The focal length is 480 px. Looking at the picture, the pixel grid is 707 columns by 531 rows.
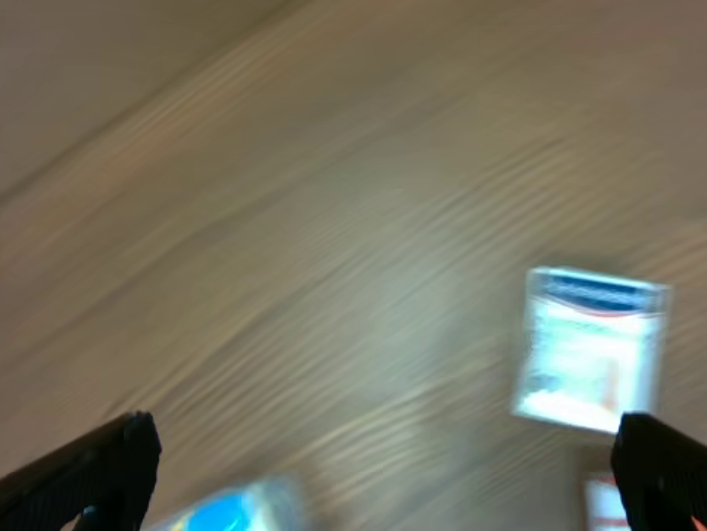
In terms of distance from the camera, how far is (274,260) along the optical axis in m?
0.432

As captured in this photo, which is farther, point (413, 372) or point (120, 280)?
point (120, 280)

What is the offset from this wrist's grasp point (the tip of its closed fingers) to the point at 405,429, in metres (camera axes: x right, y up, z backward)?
(0.038, -0.097, -0.286)

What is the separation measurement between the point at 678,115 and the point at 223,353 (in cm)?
43.2

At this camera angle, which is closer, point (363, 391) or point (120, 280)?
point (363, 391)

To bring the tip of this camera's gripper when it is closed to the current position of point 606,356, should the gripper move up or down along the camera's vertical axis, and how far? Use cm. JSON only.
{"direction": "down", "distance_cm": 2.8}

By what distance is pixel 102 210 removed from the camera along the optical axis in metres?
0.484

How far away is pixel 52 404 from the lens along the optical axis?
0.459 metres

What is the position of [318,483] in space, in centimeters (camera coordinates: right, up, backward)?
(-2.7, -17.7, -39.0)

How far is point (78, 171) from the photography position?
1.636ft

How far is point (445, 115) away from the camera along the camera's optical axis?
1.371 ft

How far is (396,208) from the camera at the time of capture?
0.414m

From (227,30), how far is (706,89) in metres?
0.426

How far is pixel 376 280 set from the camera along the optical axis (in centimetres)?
40.7

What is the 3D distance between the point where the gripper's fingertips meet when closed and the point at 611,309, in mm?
287

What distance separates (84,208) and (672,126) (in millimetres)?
543

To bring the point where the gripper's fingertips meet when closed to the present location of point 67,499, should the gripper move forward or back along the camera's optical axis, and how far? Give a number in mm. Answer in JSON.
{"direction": "back", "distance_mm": 22}

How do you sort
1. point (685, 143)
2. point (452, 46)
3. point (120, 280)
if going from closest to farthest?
1. point (685, 143)
2. point (452, 46)
3. point (120, 280)

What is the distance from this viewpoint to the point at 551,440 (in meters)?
0.355

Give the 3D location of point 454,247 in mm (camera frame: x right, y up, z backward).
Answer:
(85, 15, -396)

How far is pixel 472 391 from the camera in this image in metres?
0.374

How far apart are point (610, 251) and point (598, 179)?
0.198 feet

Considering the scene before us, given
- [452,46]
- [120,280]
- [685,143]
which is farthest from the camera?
[120,280]

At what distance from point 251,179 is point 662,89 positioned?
0.363 metres

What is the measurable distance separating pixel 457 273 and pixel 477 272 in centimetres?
1.7

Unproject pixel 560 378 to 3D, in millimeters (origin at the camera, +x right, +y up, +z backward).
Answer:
(144, -78, -323)
